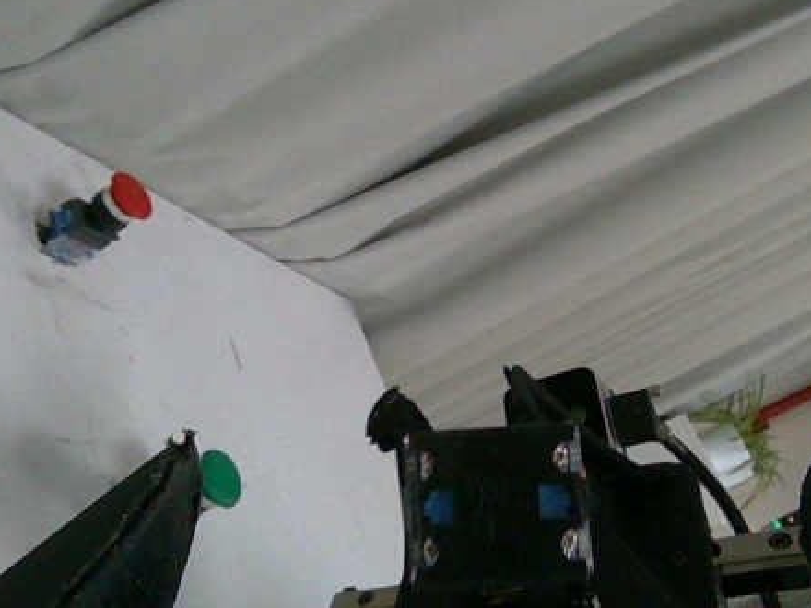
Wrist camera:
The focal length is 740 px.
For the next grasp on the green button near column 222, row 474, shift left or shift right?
Left.
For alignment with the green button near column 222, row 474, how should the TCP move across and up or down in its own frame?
13.5 cm to the left / 25.8 cm down.
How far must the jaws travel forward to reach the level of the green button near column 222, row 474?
26.6 cm.
